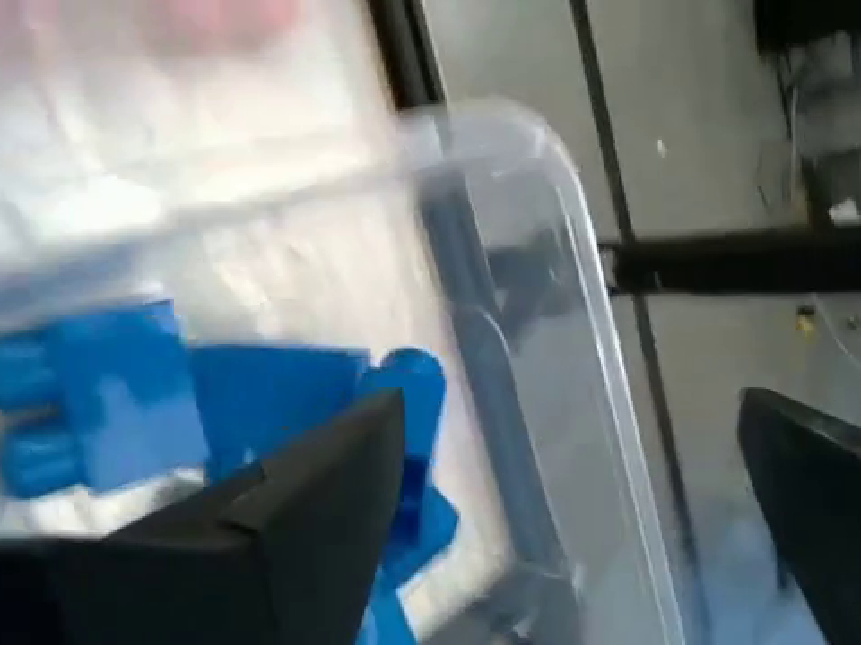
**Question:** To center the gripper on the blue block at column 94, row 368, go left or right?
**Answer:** left

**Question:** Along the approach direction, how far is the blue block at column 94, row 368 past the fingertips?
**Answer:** Around 78 millimeters forward.

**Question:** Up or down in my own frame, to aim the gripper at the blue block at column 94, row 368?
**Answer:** Shift down.

